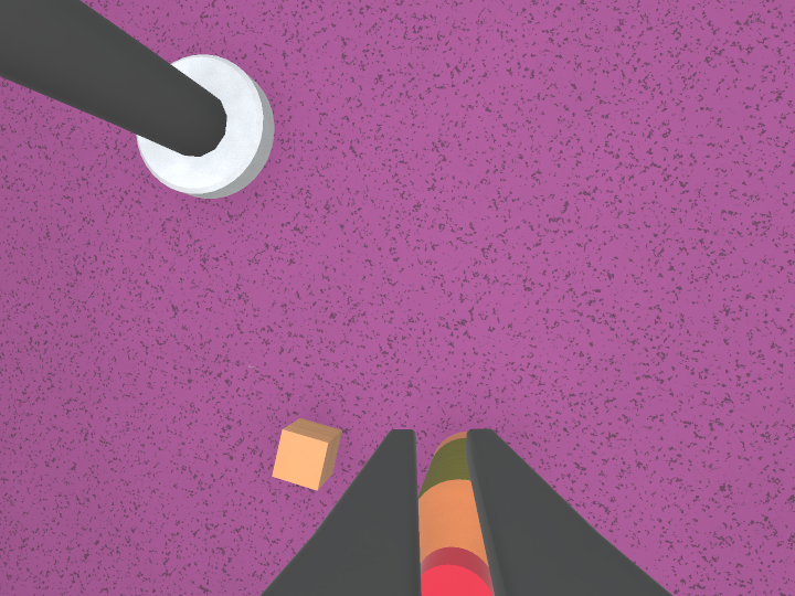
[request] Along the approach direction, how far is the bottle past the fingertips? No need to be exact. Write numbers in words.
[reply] Seventy-five millimetres.
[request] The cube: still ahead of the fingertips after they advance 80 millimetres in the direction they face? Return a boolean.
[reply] True
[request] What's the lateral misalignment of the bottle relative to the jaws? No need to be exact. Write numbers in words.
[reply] Ten millimetres to the right.
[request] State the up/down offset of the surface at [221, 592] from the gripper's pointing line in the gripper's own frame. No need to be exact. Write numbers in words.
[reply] Two hundred seventeen millimetres down.
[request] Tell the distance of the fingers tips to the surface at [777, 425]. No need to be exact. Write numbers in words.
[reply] Two hundred seventy-two millimetres.
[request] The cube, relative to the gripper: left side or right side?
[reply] Left.
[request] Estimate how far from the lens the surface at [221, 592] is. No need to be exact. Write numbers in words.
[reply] Three hundred fifty-three millimetres.
